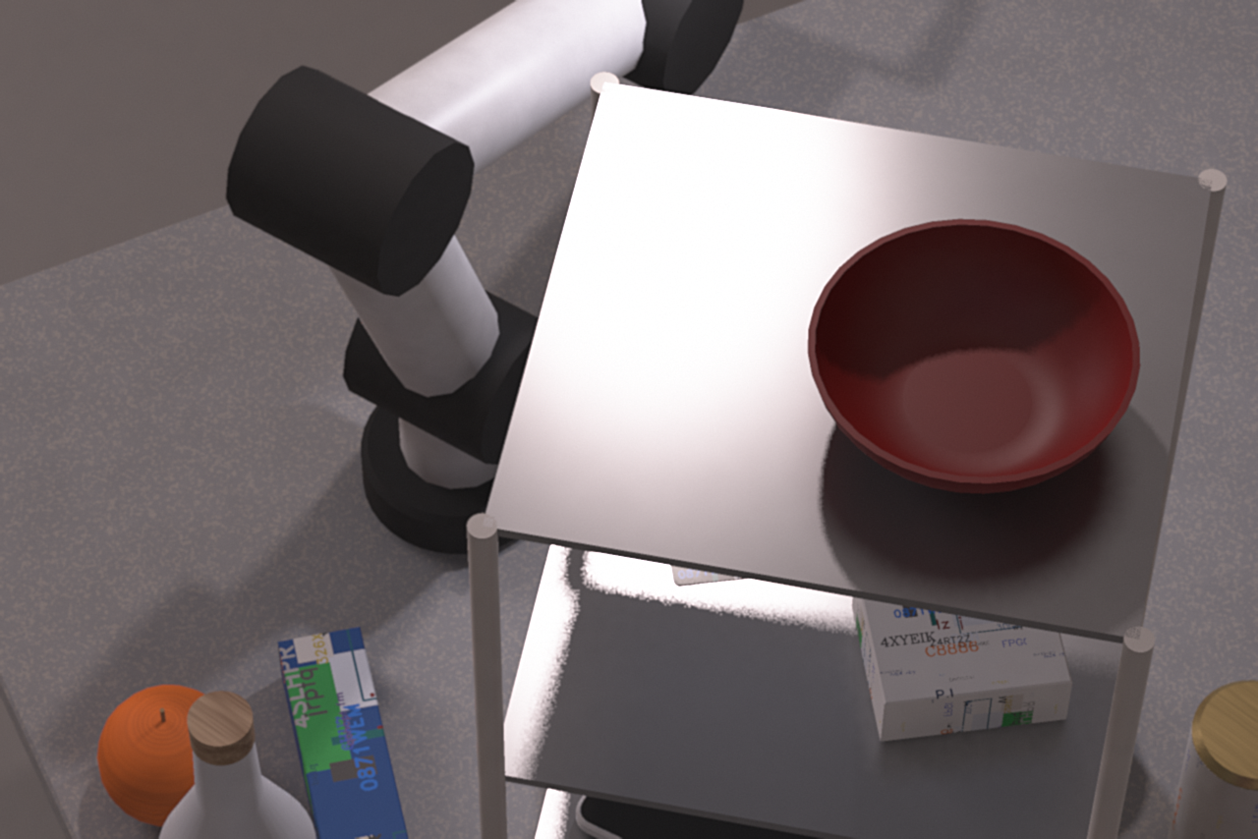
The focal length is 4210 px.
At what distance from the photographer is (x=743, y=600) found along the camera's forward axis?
6.146ft

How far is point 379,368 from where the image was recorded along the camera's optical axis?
7.418 feet

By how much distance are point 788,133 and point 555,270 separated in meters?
0.124

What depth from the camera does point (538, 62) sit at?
2.129m

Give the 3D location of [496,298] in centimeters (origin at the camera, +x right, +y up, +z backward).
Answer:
(-7.2, 6.6, -228.0)

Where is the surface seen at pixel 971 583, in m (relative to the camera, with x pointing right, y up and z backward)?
(0.135, -0.064, -1.655)

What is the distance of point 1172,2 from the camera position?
259.5 cm

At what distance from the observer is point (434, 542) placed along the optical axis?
2.334 metres

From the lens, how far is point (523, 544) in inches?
92.49

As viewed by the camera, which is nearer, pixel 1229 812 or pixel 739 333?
pixel 739 333

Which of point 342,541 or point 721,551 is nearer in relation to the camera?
point 721,551

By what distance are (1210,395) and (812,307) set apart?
72.6cm

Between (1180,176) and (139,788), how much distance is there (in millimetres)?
705

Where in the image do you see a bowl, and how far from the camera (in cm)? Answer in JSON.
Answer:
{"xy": [973, 355], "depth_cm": 171.7}

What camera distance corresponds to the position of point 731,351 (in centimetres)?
172.2

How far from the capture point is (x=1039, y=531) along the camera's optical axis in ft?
5.479

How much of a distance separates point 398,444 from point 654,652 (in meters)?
0.517

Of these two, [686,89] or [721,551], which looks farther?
[686,89]
